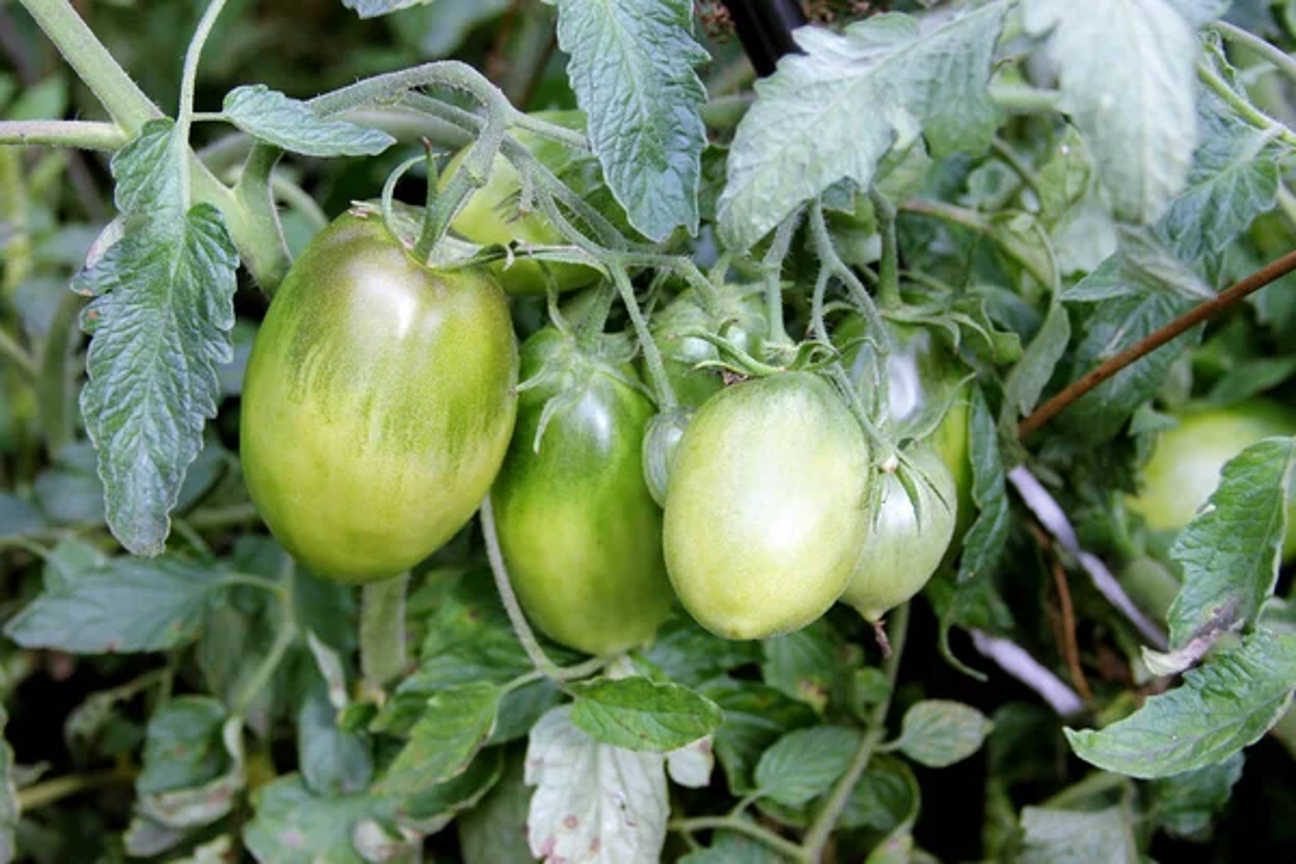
width across the green tomato at pixel 376,405 (millimetres) ... 55
larger camera distance the green stem at pixel 519,614 or the green tomato at pixel 376,405 ... green stem
estimated width of the green stem at pixel 519,614 (millimetres) ... 3
the tomato cluster real-world length (millimetres) ... 150
depth to the tomato cluster (millimetres) ... 433
